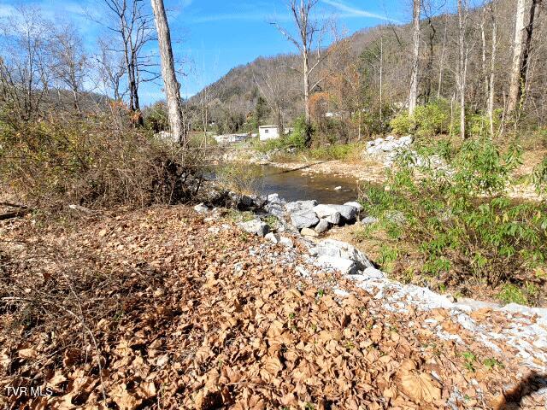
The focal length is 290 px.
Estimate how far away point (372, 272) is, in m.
3.500
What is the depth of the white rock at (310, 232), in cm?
612.9
